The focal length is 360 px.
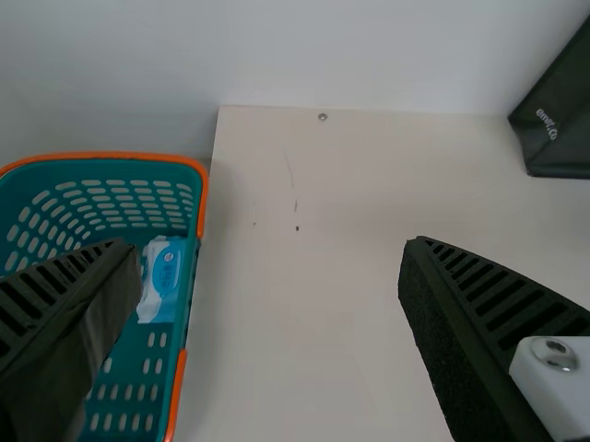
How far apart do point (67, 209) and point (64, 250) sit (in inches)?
2.49

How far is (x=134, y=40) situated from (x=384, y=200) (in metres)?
0.413

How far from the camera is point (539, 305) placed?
3.05 inches

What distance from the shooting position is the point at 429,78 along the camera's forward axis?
0.542 metres

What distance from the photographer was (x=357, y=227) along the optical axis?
49.1 centimetres

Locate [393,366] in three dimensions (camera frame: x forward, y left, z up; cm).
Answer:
(40.5, -11.1, -17.2)

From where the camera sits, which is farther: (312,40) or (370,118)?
(370,118)

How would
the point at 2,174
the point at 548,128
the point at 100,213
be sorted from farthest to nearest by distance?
the point at 100,213 → the point at 548,128 → the point at 2,174

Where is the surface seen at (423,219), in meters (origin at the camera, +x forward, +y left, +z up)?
(0.500, -0.179, -0.006)

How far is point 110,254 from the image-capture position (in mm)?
100

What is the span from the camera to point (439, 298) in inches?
3.39

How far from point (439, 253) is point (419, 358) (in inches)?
14.22

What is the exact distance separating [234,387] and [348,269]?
0.193m

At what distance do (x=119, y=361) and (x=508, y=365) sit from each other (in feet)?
1.911

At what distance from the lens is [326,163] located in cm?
54.1

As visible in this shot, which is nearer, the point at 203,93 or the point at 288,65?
the point at 288,65

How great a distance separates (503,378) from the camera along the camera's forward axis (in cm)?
6.5

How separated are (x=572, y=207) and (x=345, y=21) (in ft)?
1.379

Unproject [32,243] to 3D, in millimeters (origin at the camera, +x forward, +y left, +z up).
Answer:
(484, 357, -39)

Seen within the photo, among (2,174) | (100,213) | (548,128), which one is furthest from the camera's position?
(100,213)

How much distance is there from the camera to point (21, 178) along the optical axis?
45.8 cm

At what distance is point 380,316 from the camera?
43.3cm

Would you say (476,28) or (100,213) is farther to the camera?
(100,213)
